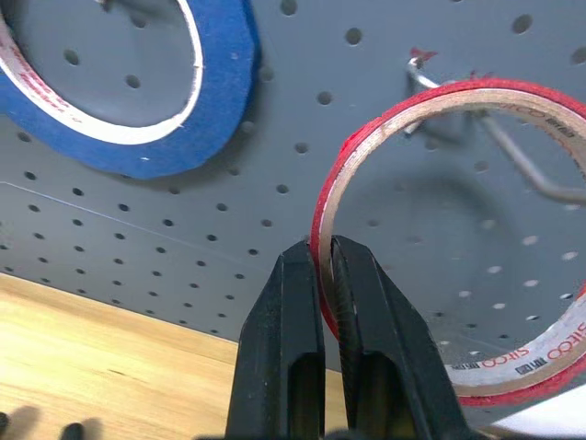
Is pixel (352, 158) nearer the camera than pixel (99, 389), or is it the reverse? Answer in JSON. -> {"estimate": "pixel (352, 158)"}
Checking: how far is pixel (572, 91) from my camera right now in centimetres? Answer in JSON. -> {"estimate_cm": 13.5}
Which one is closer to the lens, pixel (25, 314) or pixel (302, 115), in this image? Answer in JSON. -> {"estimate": "pixel (302, 115)"}
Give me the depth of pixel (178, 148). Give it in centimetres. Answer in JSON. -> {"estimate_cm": 15.8}
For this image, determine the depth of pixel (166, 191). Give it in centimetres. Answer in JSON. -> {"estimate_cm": 18.7}
